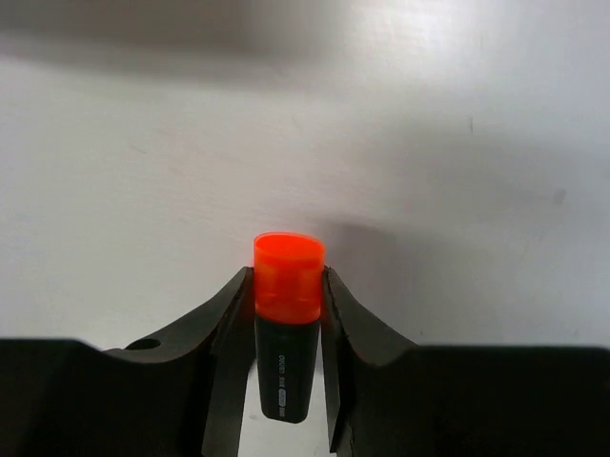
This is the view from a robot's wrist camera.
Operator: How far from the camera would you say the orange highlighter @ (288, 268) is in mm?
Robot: 134 millimeters
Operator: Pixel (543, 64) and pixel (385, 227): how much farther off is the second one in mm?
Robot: 41 millimeters
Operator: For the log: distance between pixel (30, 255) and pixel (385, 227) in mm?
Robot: 267 millimeters
